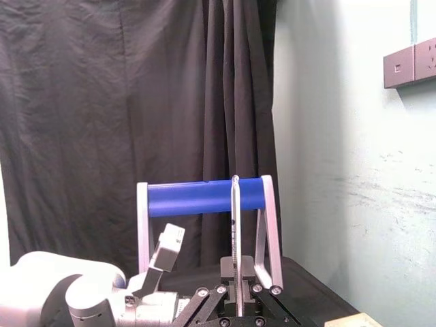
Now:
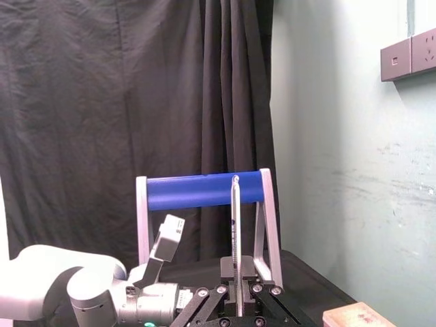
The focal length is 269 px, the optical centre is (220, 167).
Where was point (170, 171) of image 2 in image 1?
[172, 175]
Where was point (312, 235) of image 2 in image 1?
[313, 241]
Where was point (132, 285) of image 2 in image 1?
[131, 294]
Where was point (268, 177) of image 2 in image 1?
[270, 184]
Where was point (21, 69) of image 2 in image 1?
[25, 72]
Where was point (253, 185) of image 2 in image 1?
[255, 192]
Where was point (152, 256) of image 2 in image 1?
[152, 266]
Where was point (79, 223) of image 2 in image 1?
[80, 227]
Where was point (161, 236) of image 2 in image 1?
[161, 245]
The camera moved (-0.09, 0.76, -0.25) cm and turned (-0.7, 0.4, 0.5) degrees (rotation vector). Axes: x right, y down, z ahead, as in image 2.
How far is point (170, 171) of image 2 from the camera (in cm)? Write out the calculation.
Same point in image 1: (172, 175)
Lens distortion: small
Without the rotation = (172, 175) rotated by (0.7, -0.4, -0.5) degrees = (170, 172)
Parallax in y = 172 - 171 = 1 px, too small to triangulate
Depth ≈ 123.7 cm
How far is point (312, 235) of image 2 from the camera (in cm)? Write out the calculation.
Same point in image 1: (313, 241)
Lens distortion: small
Without the rotation = (313, 241) rotated by (0.7, -0.4, -0.5) degrees = (311, 237)
Parallax in y = 237 - 235 = 2 px, too small to triangulate
Depth ≈ 118.1 cm
